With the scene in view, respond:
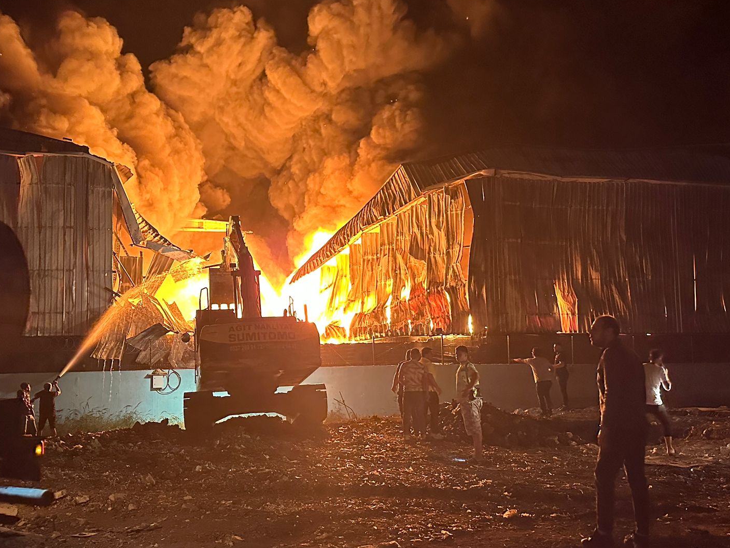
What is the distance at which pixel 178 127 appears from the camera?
2997 centimetres

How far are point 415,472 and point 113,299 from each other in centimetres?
1217

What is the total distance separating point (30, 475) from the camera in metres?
5.79

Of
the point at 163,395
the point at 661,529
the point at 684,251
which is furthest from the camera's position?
the point at 684,251

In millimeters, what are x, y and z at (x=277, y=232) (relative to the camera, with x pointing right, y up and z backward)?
(-4313, 2059, -37589)

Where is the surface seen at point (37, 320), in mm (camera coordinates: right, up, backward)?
(-8222, -1180, -18688)

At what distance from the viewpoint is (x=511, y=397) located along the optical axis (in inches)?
786

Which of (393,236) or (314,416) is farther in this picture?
(393,236)

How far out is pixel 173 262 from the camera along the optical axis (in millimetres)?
23762

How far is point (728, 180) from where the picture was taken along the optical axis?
75.1 feet

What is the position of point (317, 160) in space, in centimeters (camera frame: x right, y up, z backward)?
(-183, 436, -2931)

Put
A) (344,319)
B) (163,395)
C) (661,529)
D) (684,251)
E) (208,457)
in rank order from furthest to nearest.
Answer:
(344,319) > (684,251) > (163,395) > (208,457) > (661,529)

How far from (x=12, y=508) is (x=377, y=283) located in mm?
18860

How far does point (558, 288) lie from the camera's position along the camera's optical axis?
21.1 m

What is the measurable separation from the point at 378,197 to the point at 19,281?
704 inches

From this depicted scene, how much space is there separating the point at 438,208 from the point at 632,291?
5.72 meters

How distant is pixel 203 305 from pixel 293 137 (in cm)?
1008

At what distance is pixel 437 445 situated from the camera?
13.3 metres

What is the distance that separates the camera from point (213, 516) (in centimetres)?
781

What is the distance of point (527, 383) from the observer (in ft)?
66.3

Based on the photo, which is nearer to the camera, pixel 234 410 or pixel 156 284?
pixel 234 410

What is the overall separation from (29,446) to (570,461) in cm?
835

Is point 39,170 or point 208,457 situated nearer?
point 208,457
